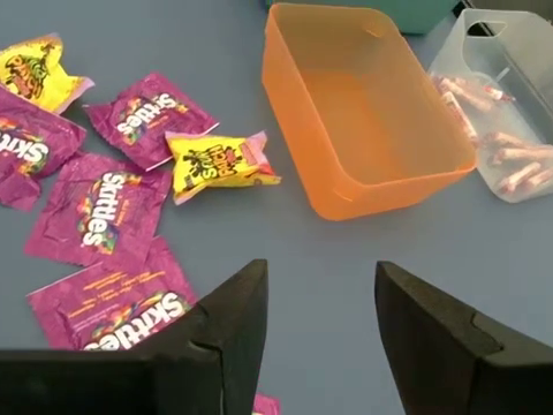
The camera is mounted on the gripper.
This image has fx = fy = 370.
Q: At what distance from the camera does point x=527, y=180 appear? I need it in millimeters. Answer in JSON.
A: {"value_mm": 368}
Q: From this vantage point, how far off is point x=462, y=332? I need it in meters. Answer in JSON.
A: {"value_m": 0.064}
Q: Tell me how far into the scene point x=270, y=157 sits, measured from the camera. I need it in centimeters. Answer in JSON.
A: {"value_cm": 31.6}
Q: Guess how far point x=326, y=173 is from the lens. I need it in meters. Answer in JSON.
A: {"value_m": 0.262}
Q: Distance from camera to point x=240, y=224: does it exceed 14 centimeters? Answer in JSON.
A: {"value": true}
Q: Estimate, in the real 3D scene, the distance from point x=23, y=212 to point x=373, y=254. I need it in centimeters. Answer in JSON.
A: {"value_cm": 24.7}
